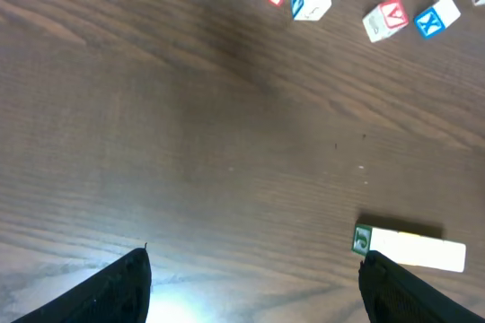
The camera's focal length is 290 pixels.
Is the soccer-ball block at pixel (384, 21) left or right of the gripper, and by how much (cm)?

13.8 cm to the right, more or less.

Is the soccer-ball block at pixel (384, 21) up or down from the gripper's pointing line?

The gripper should go up.

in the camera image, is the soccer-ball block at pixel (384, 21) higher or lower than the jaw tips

The soccer-ball block at pixel (384, 21) is higher in the camera image.

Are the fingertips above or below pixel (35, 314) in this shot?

The fingertips appear above pixel (35, 314) in the shot.

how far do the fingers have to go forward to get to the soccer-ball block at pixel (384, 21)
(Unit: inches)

10.8 in forward.

